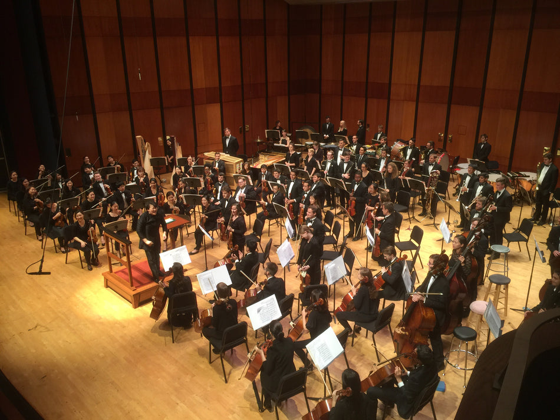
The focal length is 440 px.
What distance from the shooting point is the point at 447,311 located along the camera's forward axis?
249 inches

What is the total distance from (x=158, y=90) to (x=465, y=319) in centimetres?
1275

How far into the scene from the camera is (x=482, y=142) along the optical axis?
43.2 feet

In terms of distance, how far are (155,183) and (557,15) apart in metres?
12.4

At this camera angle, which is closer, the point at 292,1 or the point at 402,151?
the point at 402,151

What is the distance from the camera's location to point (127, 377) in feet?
21.7

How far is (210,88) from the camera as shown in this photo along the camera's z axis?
16984 mm

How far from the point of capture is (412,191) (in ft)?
39.5

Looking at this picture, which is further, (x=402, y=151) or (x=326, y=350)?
(x=402, y=151)

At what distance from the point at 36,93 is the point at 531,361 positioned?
14.4 meters

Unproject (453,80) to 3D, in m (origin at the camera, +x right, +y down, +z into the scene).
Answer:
(6.04, -4.51, 15.38)

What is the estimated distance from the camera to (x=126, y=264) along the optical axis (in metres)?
9.40

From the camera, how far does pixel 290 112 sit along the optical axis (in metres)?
20.0

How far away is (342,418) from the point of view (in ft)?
14.6

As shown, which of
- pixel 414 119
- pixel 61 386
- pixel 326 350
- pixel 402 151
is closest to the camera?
pixel 326 350

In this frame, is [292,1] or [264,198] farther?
[292,1]

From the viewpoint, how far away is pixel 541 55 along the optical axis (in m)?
13.4

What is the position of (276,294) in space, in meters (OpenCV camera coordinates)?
(-0.05, 1.31, 6.78)

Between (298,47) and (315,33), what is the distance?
2.91ft

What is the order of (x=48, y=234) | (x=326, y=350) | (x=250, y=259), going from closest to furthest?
(x=326, y=350), (x=250, y=259), (x=48, y=234)

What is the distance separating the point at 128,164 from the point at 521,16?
1363 centimetres

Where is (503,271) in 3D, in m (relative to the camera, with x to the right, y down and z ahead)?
(4.62, 1.27, 9.10)

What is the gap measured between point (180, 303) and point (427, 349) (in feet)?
13.4
